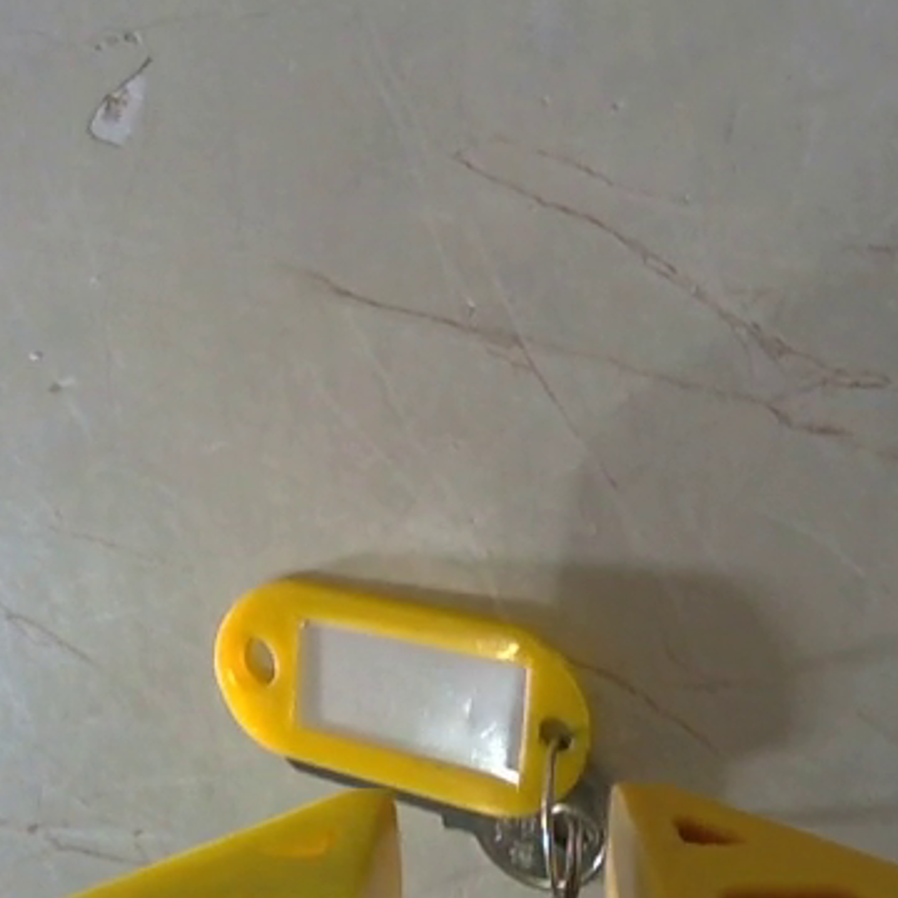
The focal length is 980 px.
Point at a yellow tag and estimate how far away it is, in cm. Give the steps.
Position in the image: (415, 699)
Edge pixels: (219, 642), (586, 745)
Span in pixels = sqrt((586 - 219)^2 + (745 - 642)^2) = 381 px
Physical span ≈ 4.8 cm
Depth = focal length * physical span / span in pixels = 980 * 4.8 / 381 = 12.3 cm
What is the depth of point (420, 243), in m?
0.11
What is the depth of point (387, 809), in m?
0.09
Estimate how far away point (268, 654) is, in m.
0.12
